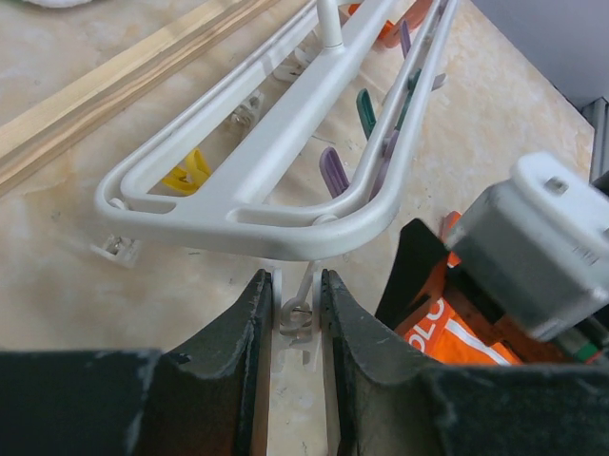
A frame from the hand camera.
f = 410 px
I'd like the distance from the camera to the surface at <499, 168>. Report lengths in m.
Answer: The surface at <499, 168> sits about 0.463 m away.
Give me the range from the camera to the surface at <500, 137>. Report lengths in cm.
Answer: The depth is 48.5 cm.
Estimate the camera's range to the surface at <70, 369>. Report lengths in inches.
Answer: It's roughly 1.3 in from the lens.
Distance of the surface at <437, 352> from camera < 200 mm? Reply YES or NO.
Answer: NO.
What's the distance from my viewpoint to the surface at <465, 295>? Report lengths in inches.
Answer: Looks like 8.1 in.
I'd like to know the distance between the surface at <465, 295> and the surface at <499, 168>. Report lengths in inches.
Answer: Roughly 12.2 in in a straight line.
